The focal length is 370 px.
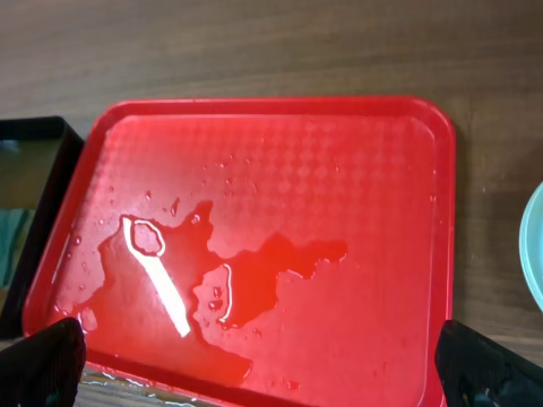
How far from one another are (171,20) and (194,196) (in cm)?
28.4

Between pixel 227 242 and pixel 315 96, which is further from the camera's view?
pixel 315 96

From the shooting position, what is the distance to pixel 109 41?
0.53 metres

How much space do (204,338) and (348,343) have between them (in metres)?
0.13

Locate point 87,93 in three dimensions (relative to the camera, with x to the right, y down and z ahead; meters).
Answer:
(-0.255, -0.153, 0.498)

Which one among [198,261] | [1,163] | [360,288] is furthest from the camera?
[1,163]

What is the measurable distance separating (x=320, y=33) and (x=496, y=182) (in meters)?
0.25

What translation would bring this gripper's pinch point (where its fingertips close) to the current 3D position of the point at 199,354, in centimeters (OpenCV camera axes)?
(-6.1, 10.0, 23.0)

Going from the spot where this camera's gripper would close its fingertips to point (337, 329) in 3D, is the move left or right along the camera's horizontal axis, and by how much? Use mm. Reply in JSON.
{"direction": "right", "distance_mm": 57}

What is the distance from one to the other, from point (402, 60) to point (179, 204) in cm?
28.1

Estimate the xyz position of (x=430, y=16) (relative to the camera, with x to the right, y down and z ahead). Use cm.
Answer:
(17.3, -20.4, 40.2)

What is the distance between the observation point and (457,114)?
0.35 m

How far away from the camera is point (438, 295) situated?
0.29m

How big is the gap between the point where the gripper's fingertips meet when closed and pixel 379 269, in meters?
0.24

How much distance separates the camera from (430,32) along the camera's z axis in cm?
39.4

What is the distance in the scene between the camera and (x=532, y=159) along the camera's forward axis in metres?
0.32

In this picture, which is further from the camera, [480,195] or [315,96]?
[315,96]

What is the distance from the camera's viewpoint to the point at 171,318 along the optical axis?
0.34 meters

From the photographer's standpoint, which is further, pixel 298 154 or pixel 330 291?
pixel 298 154

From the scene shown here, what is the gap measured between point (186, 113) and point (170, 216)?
12.9cm

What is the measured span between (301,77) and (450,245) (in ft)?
0.78

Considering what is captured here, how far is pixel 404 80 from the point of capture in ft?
1.24

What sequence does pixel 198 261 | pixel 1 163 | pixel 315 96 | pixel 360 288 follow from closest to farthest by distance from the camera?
pixel 360 288 < pixel 198 261 < pixel 315 96 < pixel 1 163

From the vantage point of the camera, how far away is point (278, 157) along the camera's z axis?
38.0cm

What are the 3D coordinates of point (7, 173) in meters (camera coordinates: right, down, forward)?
(-0.353, -0.040, 0.474)

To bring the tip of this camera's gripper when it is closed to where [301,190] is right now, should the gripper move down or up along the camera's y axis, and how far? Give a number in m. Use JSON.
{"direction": "up", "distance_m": 0.047}

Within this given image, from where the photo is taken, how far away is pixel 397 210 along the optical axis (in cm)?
32.9
